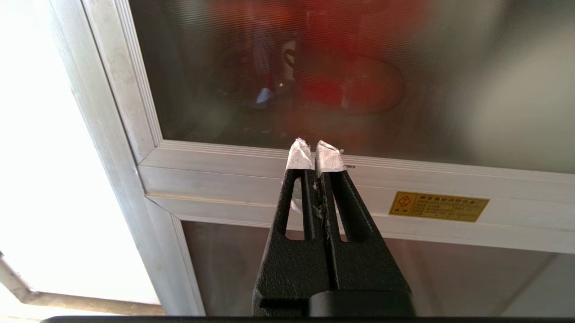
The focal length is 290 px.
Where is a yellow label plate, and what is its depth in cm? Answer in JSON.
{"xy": [438, 207], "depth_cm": 29.4}
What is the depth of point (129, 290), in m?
0.909
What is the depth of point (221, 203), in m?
0.313
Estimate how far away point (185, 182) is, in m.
0.303
